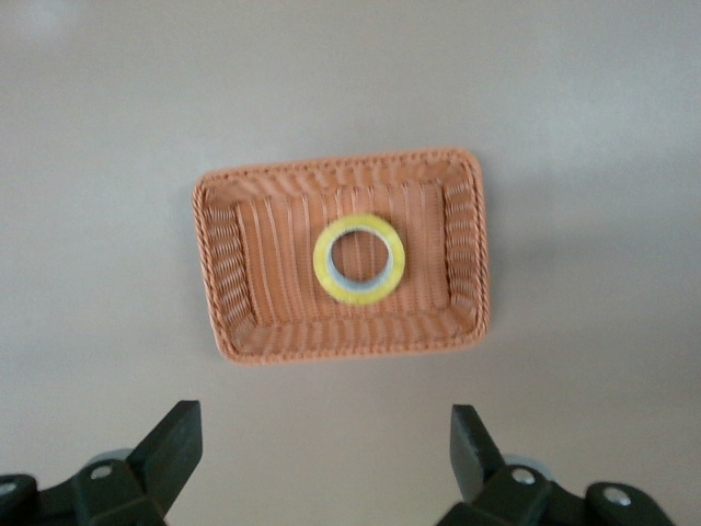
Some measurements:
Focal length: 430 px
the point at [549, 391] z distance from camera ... 0.605 m
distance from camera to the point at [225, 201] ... 0.543 m
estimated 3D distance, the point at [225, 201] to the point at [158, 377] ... 0.282 m
